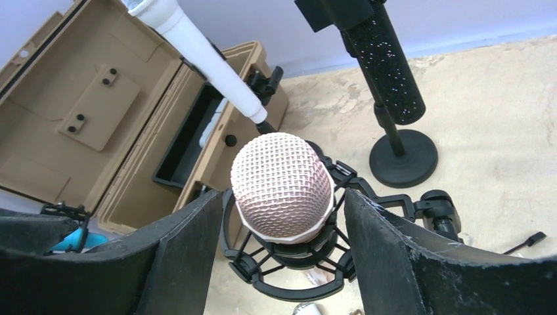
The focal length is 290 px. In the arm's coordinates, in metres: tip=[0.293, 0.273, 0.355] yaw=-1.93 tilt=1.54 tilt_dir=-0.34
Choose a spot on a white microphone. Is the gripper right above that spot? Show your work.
White microphone: pixel (283, 184)
Where the gripper would land: (280, 211)
Error right in the picture ≈ 0.019 m
Error up in the picture ≈ -0.008 m (measured in the arm's xy plane; from this camera angle, the point appears above the landing spot)
Picture right, in the arm's axes = (cos(yaw), sin(yaw)) = (cos(-1.93), sin(-1.93)) = (-0.352, -0.936)
Picture up, in the arm's axes = (-sin(yaw), cos(yaw)) = (0.936, -0.352)
Move = error right × picture right + error up × picture up = 0.019 × (-0.352, -0.936) + (-0.008) × (0.936, -0.352) = (-0.014, -0.015) m
New position = tip + move = (0.293, 0.273) + (-0.014, -0.015) = (0.279, 0.258) m
Distance to move = √((-0.014)² + (-0.015)²) = 0.021 m
Lined up (within 0.02 m)? 0.021 ≥ 0.02, so no
